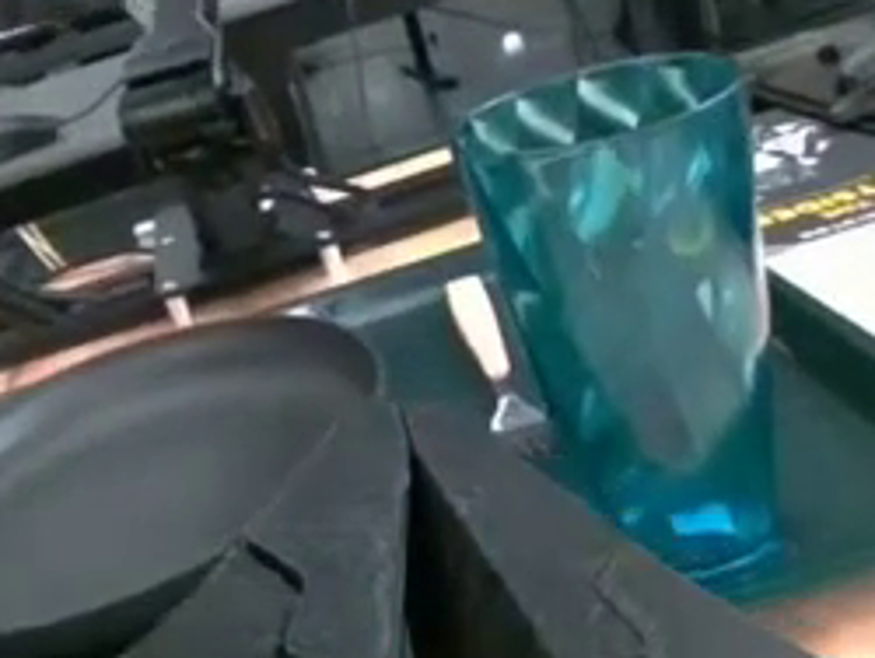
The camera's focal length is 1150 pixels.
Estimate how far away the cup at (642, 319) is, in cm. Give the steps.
True span ≈ 7.4 cm
Edges: (516, 332), (767, 308)
Span in pixels = √((767 − 516)² + (332 − 308)²) = 252 px
Distance = focal length × true span ÷ span in pixels = 1150 × 7.4 ÷ 252 = 33.8 cm
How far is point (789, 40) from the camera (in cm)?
342.0
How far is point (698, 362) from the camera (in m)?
0.338
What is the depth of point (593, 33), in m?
3.394
